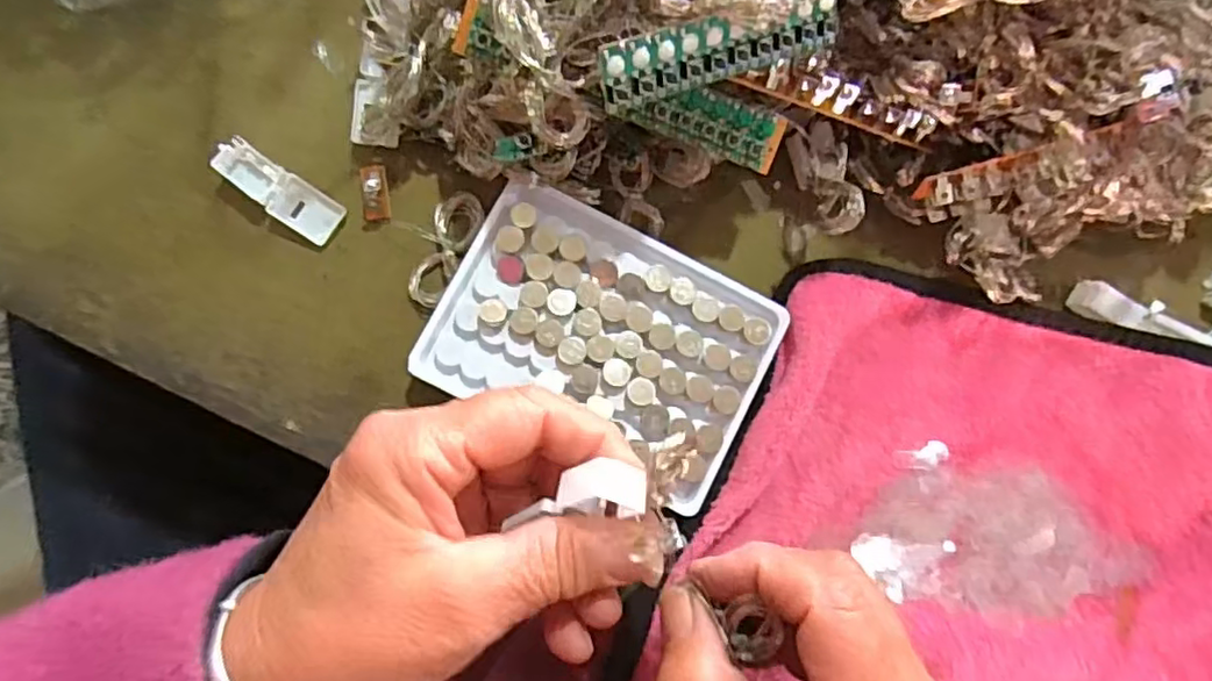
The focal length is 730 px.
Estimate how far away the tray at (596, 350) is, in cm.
30.1
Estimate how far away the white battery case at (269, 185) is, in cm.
30.9
